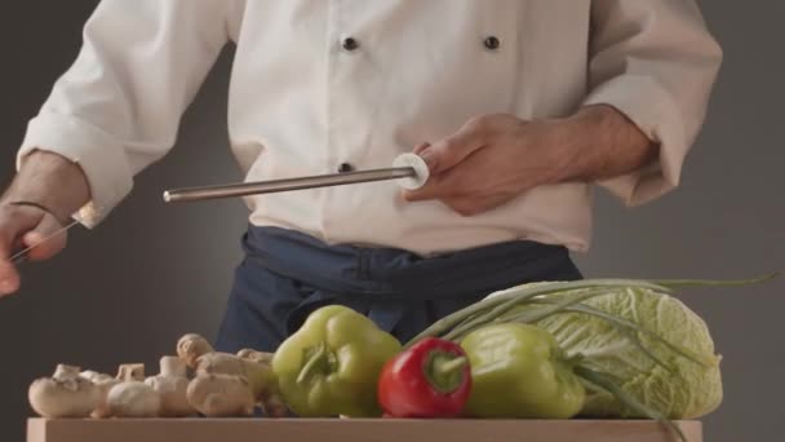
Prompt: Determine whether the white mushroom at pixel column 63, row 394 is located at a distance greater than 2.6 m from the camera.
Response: no

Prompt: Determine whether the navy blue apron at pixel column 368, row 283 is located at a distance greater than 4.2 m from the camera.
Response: no

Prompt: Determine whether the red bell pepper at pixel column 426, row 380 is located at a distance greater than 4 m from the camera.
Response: no

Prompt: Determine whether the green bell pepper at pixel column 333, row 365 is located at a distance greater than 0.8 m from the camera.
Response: yes

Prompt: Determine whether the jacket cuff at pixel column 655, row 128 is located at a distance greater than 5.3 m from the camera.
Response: no

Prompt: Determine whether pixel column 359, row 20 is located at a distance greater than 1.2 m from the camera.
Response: yes

